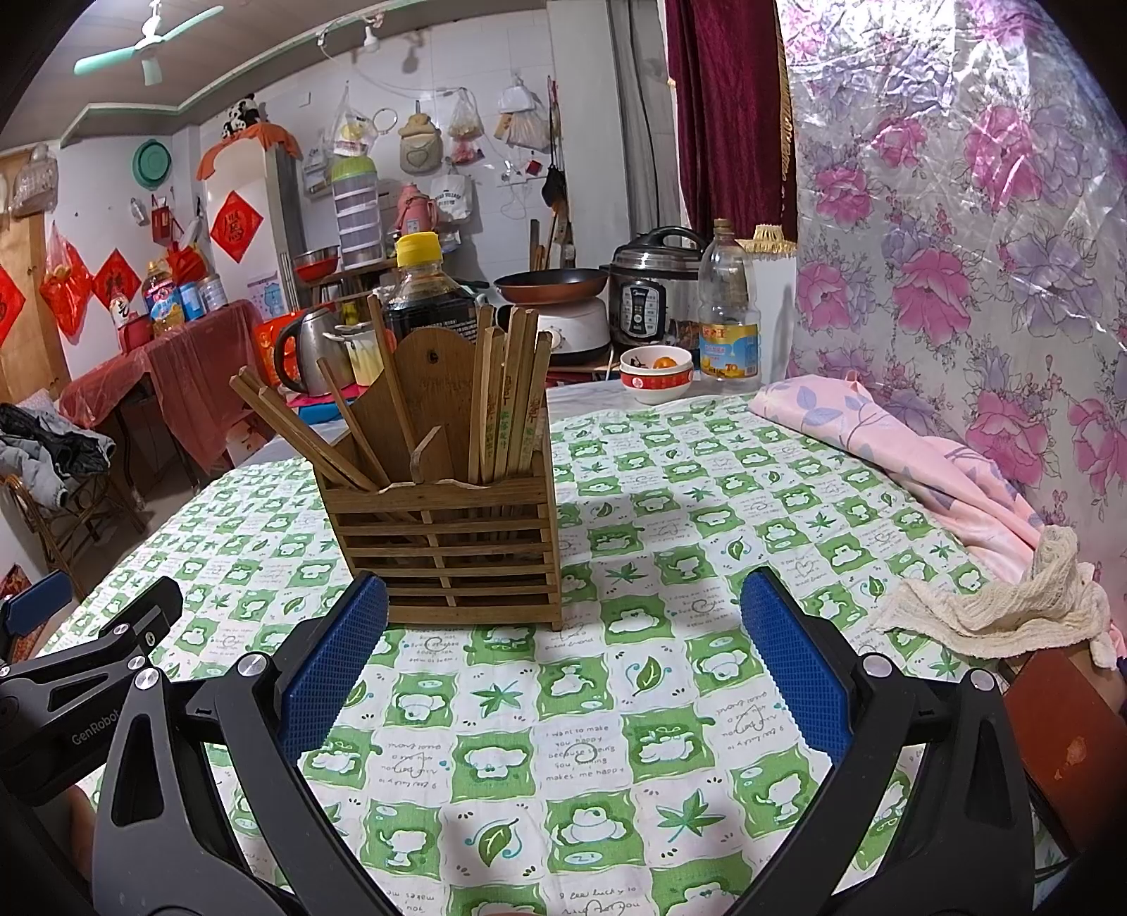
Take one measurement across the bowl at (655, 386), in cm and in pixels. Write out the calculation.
Actual size ≈ 11.1 cm
Edges: (623, 381), (692, 366)
Apparent size = √((692 − 623)² + (381 − 366)²) = 71 px
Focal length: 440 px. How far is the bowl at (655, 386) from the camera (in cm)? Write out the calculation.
Depth = focal length × actual size / apparent size = 440 × 11.1 / 71 = 68.8 cm
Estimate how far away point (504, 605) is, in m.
0.269
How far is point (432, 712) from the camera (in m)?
0.215
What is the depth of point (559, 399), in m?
0.714
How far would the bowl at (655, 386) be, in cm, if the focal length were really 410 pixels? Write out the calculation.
Depth = focal length × actual size / apparent size = 410 × 11.1 / 71 = 64.1 cm
